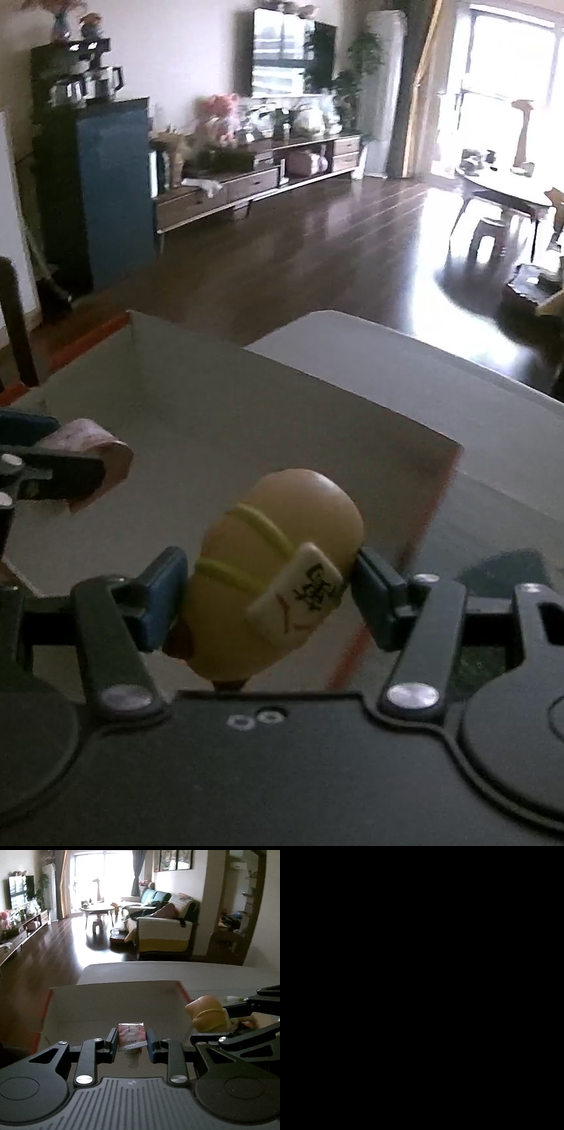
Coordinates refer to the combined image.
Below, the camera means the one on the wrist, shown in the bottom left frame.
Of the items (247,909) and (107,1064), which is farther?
(247,909)

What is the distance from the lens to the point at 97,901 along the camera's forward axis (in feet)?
12.074

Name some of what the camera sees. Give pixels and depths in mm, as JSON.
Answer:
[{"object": "open box", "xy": [112, 1005], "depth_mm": 350}]

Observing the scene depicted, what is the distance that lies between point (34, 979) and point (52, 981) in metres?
0.286

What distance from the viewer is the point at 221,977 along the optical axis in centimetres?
58.2

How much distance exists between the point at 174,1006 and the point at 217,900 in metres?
2.123

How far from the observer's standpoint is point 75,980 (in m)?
1.783

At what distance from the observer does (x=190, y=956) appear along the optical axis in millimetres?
2128

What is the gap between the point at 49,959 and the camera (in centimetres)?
209.8

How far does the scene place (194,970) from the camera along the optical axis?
1.967 ft

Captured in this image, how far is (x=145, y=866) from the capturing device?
3529 millimetres

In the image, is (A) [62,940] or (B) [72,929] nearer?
(A) [62,940]

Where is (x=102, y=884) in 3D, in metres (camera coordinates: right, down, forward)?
(-0.987, -2.952, 3.701)

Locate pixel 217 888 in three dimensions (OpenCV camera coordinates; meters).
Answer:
(1.056, -1.357, 1.666)

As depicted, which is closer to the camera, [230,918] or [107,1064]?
[107,1064]

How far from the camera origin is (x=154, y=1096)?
0.046 meters

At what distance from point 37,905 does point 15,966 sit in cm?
197.2

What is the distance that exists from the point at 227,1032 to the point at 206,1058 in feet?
0.243
